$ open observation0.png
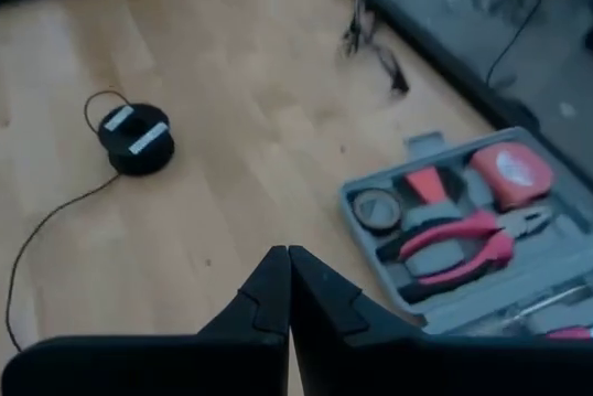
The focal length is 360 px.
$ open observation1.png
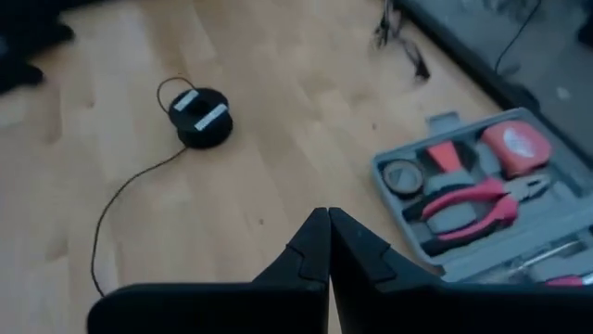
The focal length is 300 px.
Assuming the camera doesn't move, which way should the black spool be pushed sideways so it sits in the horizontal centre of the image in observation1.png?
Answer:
right
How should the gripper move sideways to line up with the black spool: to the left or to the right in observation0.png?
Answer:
left
